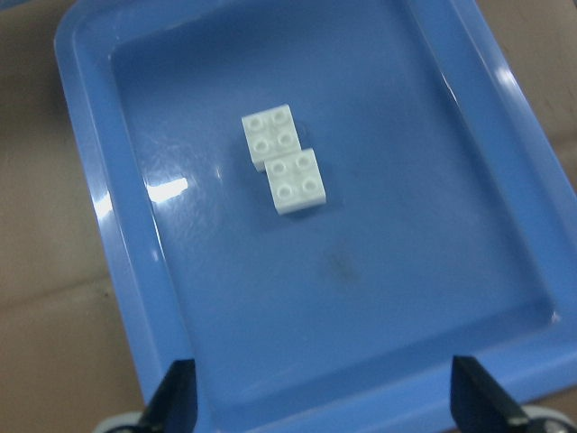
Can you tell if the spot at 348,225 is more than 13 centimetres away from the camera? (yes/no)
yes
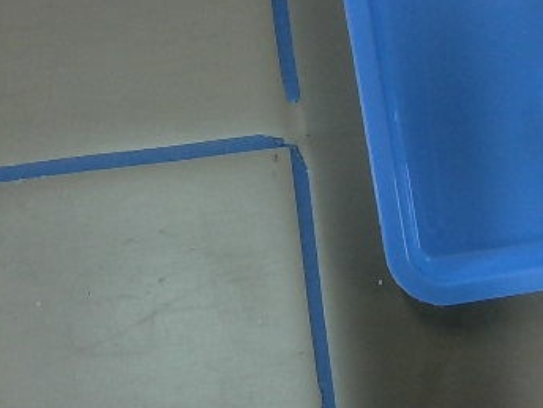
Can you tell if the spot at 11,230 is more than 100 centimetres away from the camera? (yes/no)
no
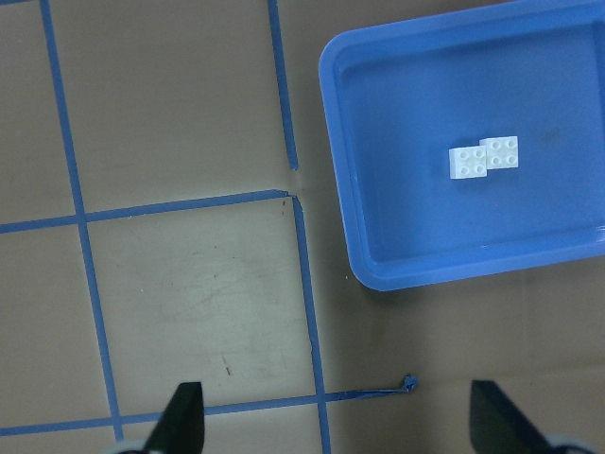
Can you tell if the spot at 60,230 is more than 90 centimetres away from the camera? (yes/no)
no
